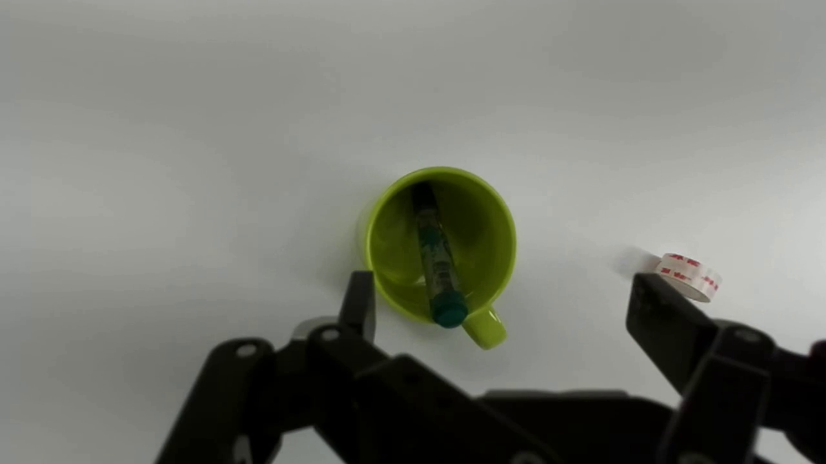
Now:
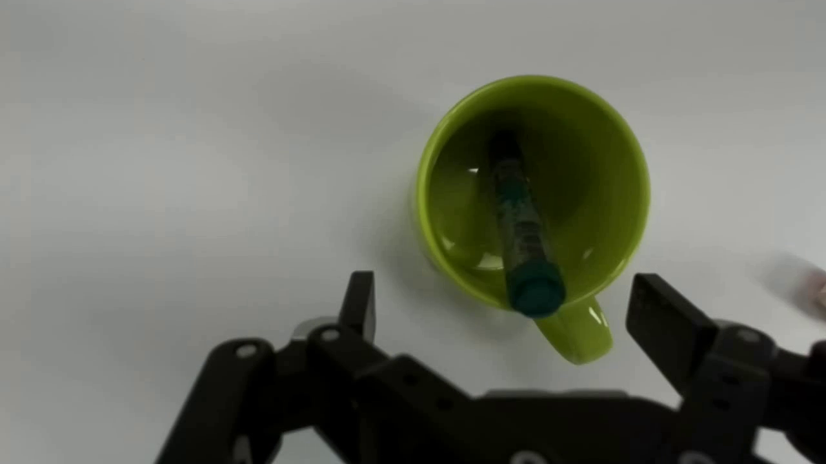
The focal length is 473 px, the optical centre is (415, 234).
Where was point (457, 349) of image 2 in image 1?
[404, 347]
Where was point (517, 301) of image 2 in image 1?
[437, 318]
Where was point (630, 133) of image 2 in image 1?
[500, 198]
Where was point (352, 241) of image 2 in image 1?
[314, 277]
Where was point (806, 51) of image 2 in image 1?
[629, 100]
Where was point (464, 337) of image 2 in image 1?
[408, 338]
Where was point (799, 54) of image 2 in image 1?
[624, 103]
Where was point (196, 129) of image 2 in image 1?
[176, 203]
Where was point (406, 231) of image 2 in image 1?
[355, 263]
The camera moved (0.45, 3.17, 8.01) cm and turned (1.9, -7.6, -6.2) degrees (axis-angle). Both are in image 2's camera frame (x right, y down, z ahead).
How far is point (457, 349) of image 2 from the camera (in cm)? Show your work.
Match in image 1: (404, 347)
Lens distortion: small
Without the rotation = (404, 347) rotated by (-1.9, 7.6, 6.2) degrees = (454, 366)
Shift in y = 366 - 349 = 17 px
Pixels from centre = 366 - 234 = 132 px
Depth = (focal length * move down - pixels from centre * move ahead) / shift = (473 * 3.17 - 132 * 8.01) / 17 = (1499.41 - 1057.32) / 17 = 442.09 / 17 = 26.0 cm
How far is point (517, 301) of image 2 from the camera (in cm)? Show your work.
Match in image 1: (437, 318)
Lens distortion: small
Without the rotation = (437, 318) rotated by (-1.9, 7.6, 6.2) degrees = (491, 341)
Shift in y = 341 - 301 = 40 px
Pixels from centre = 341 - 234 = 107 px
Depth = (focal length * move down - pixels from centre * move ahead) / shift = (473 * 3.17 - 107 * 8.01) / 40 = (1499.41 - 857.07) / 40 = 642.34 / 40 = 16.1 cm
